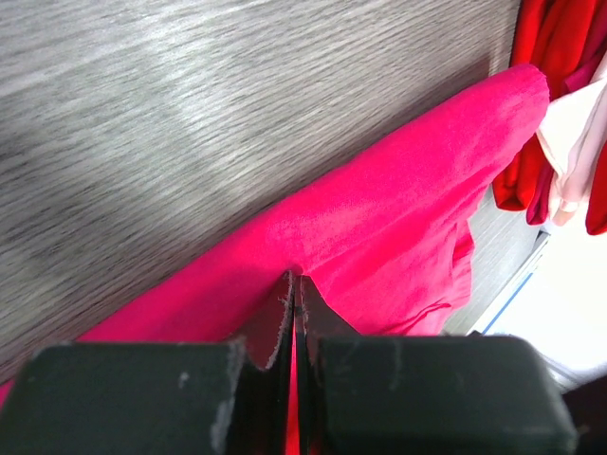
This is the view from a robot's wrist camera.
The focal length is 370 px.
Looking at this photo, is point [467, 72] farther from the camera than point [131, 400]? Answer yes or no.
yes
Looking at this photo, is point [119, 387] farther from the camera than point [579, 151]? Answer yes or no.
no
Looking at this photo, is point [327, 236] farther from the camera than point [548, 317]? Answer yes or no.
no
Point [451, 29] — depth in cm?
16 centimeters
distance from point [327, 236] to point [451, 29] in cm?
11 centimeters
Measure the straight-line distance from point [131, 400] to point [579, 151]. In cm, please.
27 centimeters
